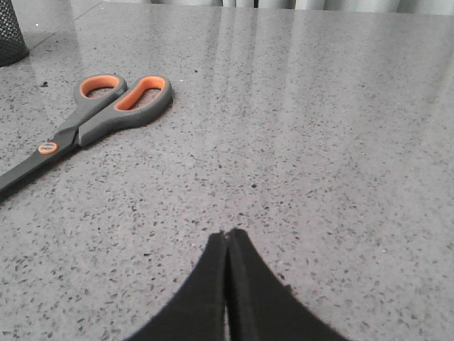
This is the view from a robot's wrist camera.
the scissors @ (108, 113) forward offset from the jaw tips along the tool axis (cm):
14.6
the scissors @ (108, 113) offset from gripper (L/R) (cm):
8.5 to the left
